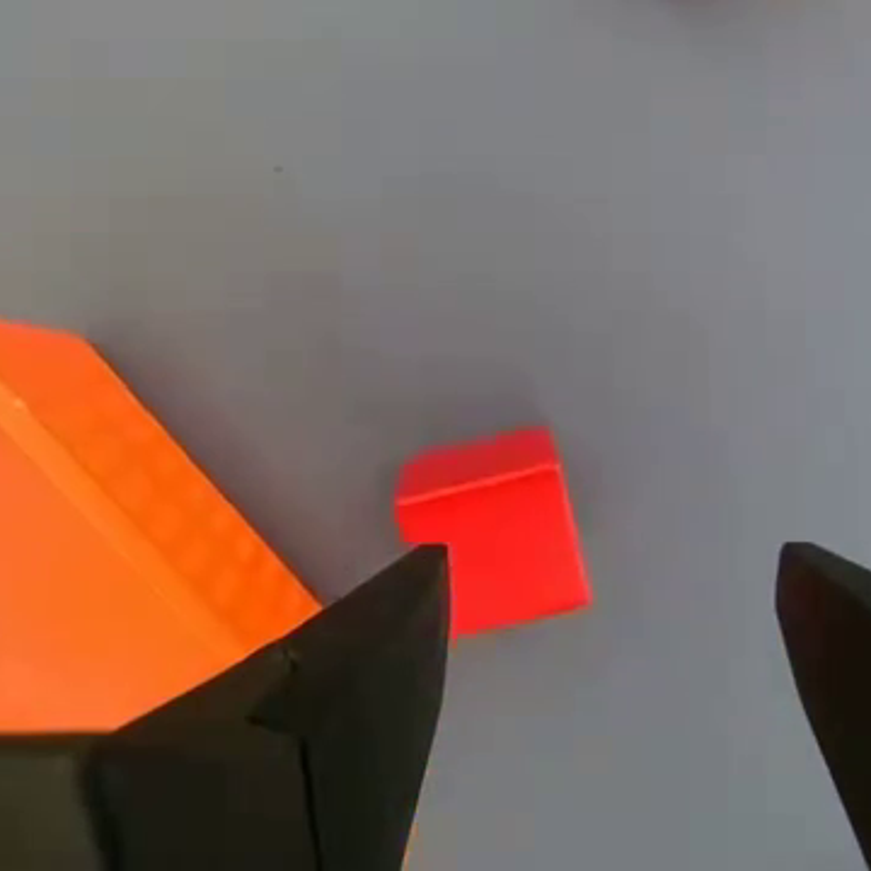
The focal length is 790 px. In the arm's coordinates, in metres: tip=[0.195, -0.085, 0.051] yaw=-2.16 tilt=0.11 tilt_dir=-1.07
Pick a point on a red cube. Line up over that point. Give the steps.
Red cube: at (492, 526)
Spot straight below the gripper: (571, 458)
Gap right in the image ≈ -0.017 m
Gap up in the image ≈ -0.004 m
Image right, in the arm's axes = (cos(yaw), sin(yaw)) = (cos(-2.16), sin(-2.16)) = (-0.556, -0.831)
Image up, in the arm's axes = (-sin(yaw), cos(yaw)) = (0.831, -0.556)
Move = gap right × image right + gap up × image up = -0.017 × (-0.556, -0.831) + (-0.004) × (0.831, -0.556) = (0.006, 0.016) m
New position = tip + move = (0.195, -0.085) + (0.006, 0.016) = (0.201, -0.069) m
Length of the move = √(0.006² + 0.016²) = 0.017 m
Lined up before the move (within 0.02 m)? 0.017 < 0.02, so yes
